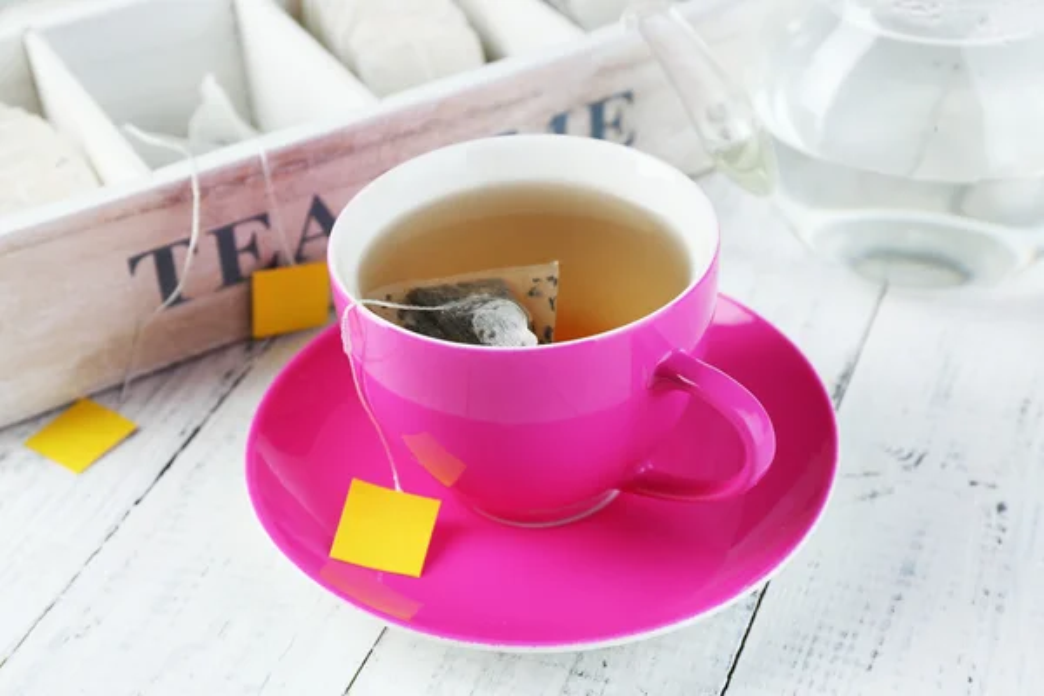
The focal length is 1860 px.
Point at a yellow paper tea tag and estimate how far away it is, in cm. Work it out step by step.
Position in the image: (80, 435)
Edge pixels: (32, 449), (131, 421)
Size in the image = √((131 − 32)² + (449 − 421)²) = 103 px
True size ≈ 2.9 cm
Depth = focal length × true size / size in the image = 1860 × 2.9 / 103 = 52.4 cm
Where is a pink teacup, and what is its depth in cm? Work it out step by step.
Position in the image: (557, 387)
Edge pixels: (348, 206), (735, 495)
Size in the image = √((735 − 348)² + (495 − 206)²) = 483 px
True size ≈ 11.5 cm
Depth = focal length × true size / size in the image = 1860 × 11.5 / 483 = 44.3 cm
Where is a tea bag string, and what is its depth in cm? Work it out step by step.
Position in the image: (188, 253)
Edge pixels: (122, 402), (181, 145)
Size in the image = √((181 − 122)² + (402 − 145)²) = 264 px
True size ≈ 8.1 cm
Depth = focal length × true size / size in the image = 1860 × 8.1 / 264 = 57.1 cm
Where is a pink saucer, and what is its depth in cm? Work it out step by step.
Position in the image: (555, 562)
Edge pixels: (258, 515), (822, 505)
Size in the image = √((822 − 258)² + (515 − 505)²) = 564 px
True size ≈ 14.1 cm
Depth = focal length × true size / size in the image = 1860 × 14.1 / 564 = 46.5 cm
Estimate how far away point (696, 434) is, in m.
0.494
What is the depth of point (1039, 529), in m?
0.488
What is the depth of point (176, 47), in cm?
61.7
